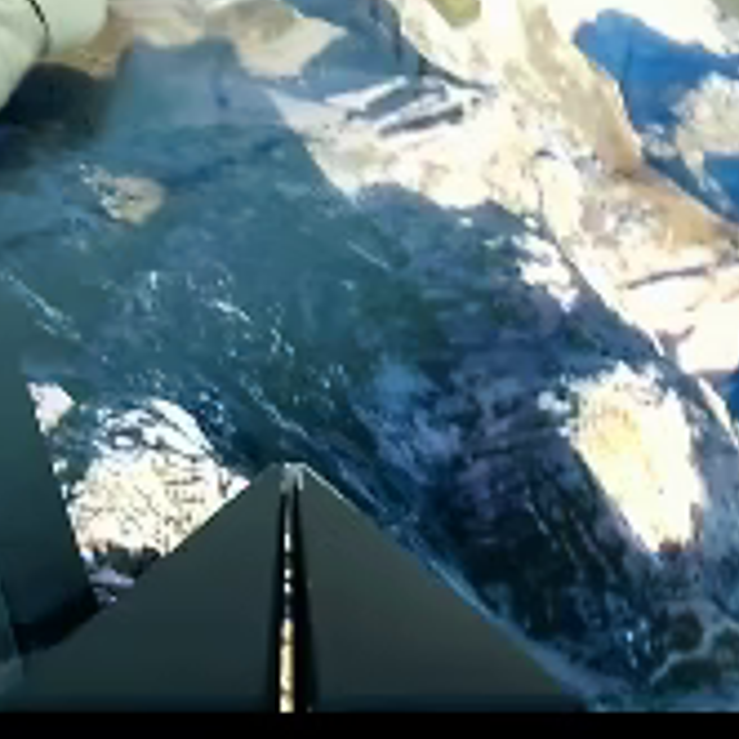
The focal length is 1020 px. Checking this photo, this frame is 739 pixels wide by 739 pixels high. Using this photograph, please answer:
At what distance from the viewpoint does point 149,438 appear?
13.71 inches

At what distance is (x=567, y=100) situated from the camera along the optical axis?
42.8 centimetres

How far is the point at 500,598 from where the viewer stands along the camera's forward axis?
0.311m

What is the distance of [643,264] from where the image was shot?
1.238 ft

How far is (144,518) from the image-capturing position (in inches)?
13.08

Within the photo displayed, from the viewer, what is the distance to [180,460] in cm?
34.3

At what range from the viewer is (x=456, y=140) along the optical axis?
16.50 inches

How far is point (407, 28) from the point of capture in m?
0.460

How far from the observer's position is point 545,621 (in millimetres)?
307
